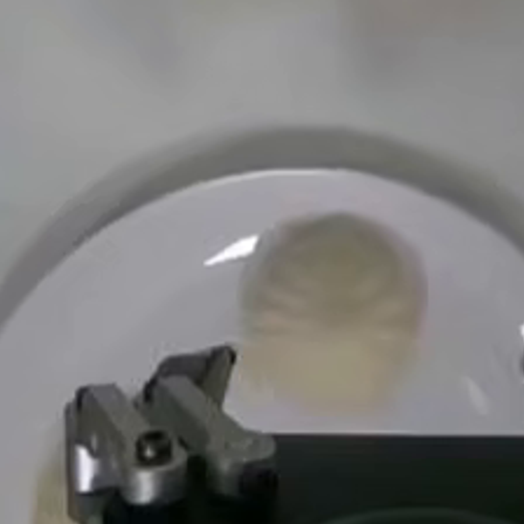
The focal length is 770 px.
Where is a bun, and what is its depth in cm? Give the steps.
Position in the image: (335, 307)
Edge pixels: (333, 214), (333, 412)
Apparent size = 412 - 214 = 198 px
Real size ≈ 8.9 cm
Depth = focal length · real size / apparent size = 770 · 8.9 / 198 = 34.6 cm
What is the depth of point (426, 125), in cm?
36.0
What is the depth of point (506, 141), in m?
0.36
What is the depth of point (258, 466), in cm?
14.7
